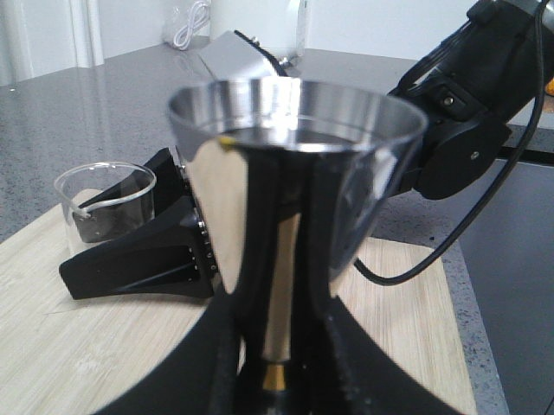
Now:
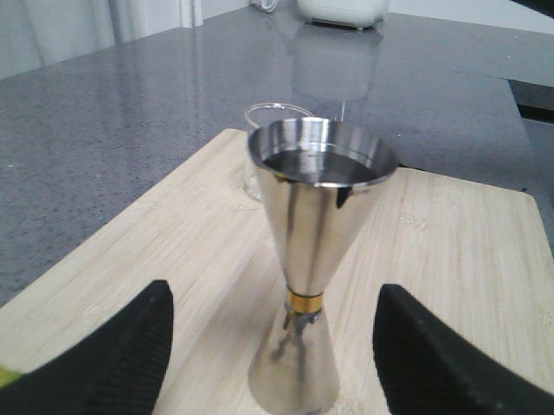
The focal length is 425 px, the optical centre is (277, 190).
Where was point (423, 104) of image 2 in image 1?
hidden
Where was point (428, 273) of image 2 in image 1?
hidden
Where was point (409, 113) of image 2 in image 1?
hidden
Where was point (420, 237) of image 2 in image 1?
hidden
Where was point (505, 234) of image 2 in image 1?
[403, 309]
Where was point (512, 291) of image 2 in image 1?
hidden
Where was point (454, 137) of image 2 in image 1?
hidden
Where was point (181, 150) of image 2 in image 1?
[20, 219]
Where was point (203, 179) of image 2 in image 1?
[20, 266]
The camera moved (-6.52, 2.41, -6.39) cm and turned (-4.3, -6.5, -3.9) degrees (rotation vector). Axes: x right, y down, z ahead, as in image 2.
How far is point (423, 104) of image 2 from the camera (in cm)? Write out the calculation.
Same point in image 1: hidden, so can't triangulate
Depth ≈ 58.9 cm
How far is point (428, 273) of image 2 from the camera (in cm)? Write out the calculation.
Same point in image 1: hidden, so can't triangulate
Depth ≈ 26.3 cm
